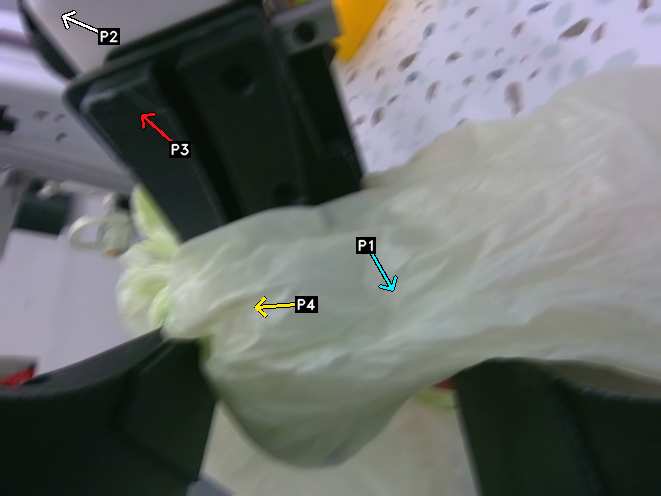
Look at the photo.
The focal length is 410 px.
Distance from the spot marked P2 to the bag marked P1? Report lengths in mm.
112 millimeters
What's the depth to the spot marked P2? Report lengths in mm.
107 millimeters
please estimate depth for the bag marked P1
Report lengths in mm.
95 millimeters
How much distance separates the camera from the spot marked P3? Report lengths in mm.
103 millimeters
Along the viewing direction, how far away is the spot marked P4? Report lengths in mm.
92 millimeters
